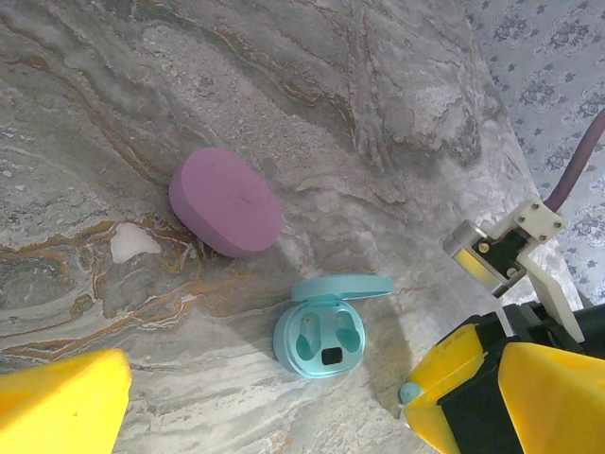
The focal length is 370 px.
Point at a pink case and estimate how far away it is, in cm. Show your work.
Location: (225, 200)
Edge pixels: (183, 163), (269, 246)
Size in pixels = √((269 − 183)² + (246 − 163)²) = 120 px
True size ≈ 5.7 cm
Depth = focal length × true size ÷ size in pixels = 370 × 5.7 ÷ 120 = 17.6 cm
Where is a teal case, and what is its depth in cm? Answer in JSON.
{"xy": [321, 335], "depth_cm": 20.3}
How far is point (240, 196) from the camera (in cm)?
18.3
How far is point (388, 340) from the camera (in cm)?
26.2
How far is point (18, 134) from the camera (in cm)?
15.3
